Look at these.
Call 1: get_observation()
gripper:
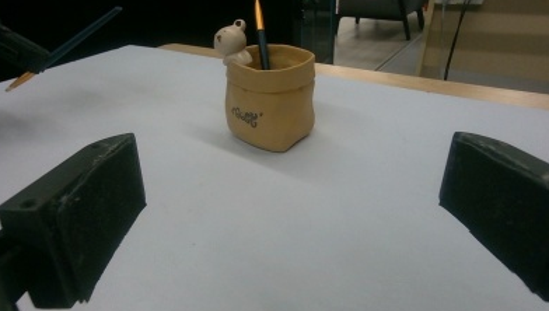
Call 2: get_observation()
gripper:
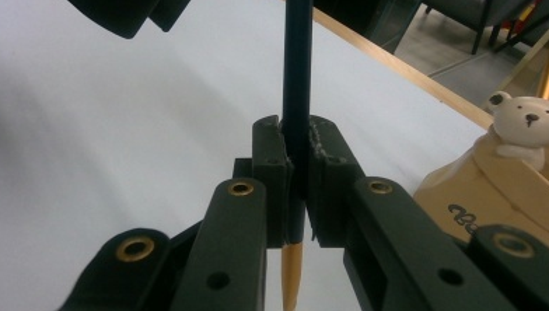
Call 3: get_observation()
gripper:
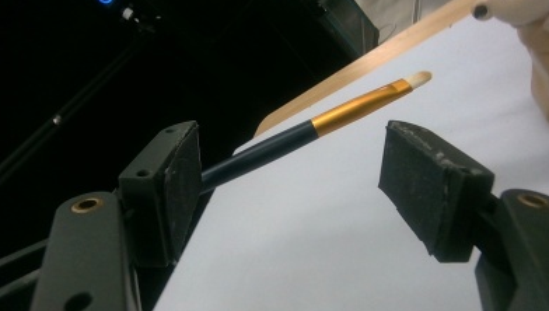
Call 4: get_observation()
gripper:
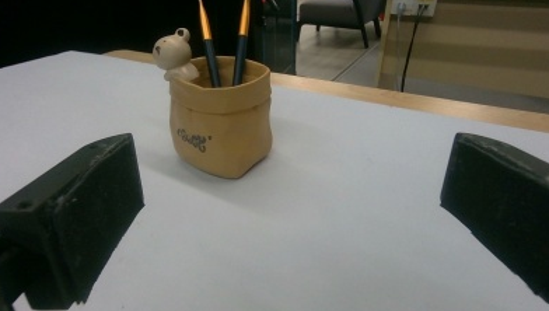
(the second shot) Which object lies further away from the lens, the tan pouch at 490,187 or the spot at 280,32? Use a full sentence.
Out of the tan pouch at 490,187 and the spot at 280,32, the one further from the camera is the spot at 280,32.

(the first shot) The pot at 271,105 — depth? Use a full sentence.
The pot at 271,105 has a depth from the camera of 24.9 centimeters.

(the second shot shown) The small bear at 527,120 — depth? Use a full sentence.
Along the camera's viewing axis, the small bear at 527,120 is 14.3 centimeters out.

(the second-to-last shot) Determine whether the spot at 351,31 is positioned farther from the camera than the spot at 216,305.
Yep.

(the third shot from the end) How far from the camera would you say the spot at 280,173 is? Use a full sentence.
The distance between the lens and the spot at 280,173 is 7.8 centimeters.

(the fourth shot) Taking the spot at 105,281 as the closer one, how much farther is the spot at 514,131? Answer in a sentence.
The distance from the camera to the spot at 514,131 minus the distance to the spot at 105,281 comes out to 12.8 centimeters.

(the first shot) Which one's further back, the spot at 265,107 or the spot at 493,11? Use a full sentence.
Ranking the spot at 265,107 and the spot at 493,11 by depth, the farther comes out as the spot at 493,11.

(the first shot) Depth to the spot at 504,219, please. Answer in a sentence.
The camera's distance to the spot at 504,219 comes out to 6.7 centimeters.

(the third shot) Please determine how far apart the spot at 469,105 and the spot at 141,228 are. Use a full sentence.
The segment joining the spot at 469,105 and the spot at 141,228 has a length of 24.7 centimeters.

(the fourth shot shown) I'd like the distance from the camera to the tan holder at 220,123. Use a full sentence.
The depth at the tan holder at 220,123 is 21.3 centimeters.

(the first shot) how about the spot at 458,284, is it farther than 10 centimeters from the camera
Yep.

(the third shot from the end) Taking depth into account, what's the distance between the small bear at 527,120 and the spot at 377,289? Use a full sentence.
A string stretched from the small bear at 527,120 to the spot at 377,289 would measure 13.1 centimeters.

